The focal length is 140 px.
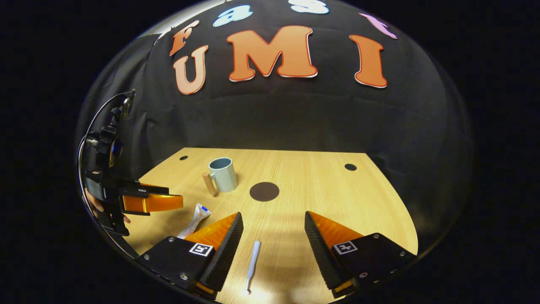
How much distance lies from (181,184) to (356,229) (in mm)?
618

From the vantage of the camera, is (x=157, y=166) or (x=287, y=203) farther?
(x=157, y=166)

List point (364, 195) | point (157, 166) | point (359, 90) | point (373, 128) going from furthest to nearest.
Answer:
point (157, 166) > point (373, 128) > point (359, 90) > point (364, 195)

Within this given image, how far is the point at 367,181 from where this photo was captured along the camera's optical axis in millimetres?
395

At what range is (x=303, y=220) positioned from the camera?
29.5cm

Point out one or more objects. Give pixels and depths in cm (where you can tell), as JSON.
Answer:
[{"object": "white toothbrush", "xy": [252, 265]}, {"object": "cup", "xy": [223, 174], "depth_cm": 38.3}]

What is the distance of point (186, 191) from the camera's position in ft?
1.339

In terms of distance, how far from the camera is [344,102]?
44.3 cm

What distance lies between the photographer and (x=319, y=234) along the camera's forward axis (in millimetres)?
87

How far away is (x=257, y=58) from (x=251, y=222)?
24.60 inches

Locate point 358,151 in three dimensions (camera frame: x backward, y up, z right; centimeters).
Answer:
(-55.7, 2.1, 42.1)

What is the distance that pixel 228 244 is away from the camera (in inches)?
3.08

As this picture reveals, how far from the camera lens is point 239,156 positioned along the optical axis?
2.076 feet

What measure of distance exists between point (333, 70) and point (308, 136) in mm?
339

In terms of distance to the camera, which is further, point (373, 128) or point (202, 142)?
point (202, 142)

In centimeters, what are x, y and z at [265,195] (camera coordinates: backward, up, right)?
(-39.0, -13.7, -1.7)

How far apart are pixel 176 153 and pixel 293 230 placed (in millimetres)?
811

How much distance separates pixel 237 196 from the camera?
0.393 metres
